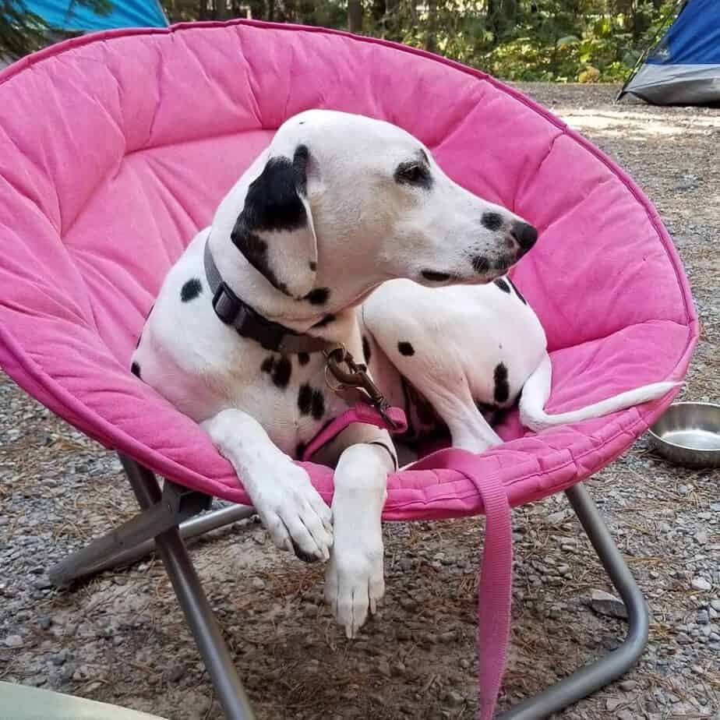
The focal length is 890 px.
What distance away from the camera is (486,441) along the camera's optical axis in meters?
2.07

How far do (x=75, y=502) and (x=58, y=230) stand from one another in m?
1.03

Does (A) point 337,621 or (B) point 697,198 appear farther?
(B) point 697,198

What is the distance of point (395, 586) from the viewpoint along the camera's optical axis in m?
2.40

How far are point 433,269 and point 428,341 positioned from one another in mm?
461

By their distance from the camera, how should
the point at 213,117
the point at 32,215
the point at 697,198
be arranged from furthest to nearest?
the point at 697,198 → the point at 213,117 → the point at 32,215

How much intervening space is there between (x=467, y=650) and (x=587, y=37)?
1133cm

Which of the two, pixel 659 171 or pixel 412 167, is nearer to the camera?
pixel 412 167

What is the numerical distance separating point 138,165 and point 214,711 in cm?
146

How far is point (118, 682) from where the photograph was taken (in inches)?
82.1

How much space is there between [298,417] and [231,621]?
30.0 inches

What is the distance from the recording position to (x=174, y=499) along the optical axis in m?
1.57

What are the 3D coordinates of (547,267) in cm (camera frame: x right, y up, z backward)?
(51, 25, -242)

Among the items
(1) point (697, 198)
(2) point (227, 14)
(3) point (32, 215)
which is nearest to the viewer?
(3) point (32, 215)

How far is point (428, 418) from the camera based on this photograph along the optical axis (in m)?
2.27

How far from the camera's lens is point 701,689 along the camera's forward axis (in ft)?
6.77

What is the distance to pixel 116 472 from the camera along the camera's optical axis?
2.97 m

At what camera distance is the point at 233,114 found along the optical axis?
267cm

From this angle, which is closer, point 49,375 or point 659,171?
point 49,375

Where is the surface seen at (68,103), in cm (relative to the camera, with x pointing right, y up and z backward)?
(-74, 65, -226)

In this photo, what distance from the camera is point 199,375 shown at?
172 cm

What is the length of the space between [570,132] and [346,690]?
64.0 inches

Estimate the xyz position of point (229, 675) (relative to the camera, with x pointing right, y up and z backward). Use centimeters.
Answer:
(-24, -59, -165)
